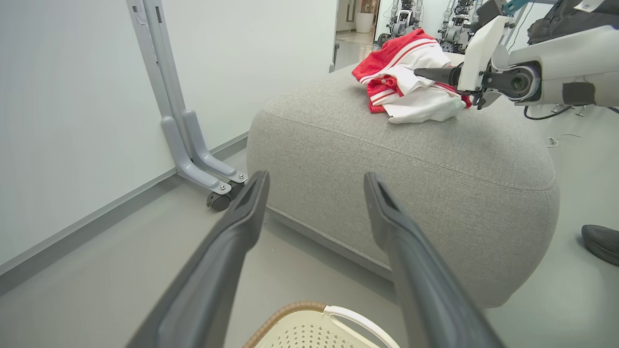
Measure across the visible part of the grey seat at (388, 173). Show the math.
Real span ≈ 52.0 cm
Endpoints: (249, 131), (556, 224)
Apparent span = sqrt((556 - 249)^2 + (224 - 131)^2) = 321 px
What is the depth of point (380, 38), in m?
3.54
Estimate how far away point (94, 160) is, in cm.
52.4
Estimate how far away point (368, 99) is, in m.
0.46
